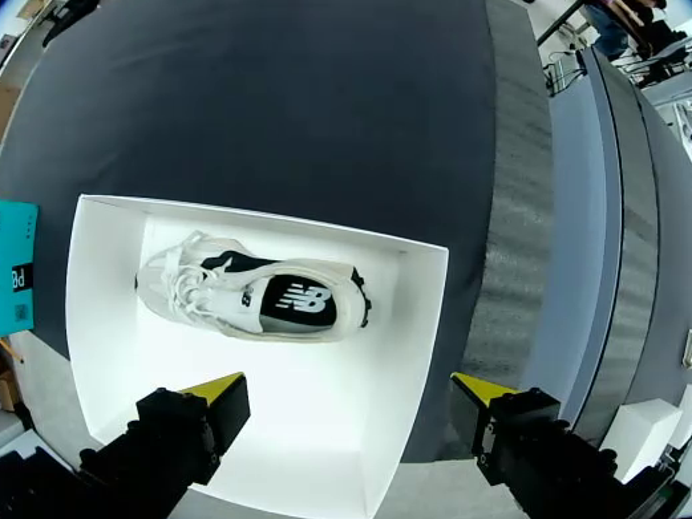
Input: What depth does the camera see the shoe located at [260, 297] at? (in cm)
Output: I'd estimate 24.0 cm.
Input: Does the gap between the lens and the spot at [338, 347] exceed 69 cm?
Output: nope
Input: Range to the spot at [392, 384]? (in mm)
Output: Maybe 280 mm.
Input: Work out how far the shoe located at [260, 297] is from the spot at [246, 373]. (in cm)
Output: Roughly 16.5 cm in a straight line.
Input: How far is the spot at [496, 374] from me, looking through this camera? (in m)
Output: Its depth is about 0.361 m.
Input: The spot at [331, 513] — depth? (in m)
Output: 0.219 m or so.
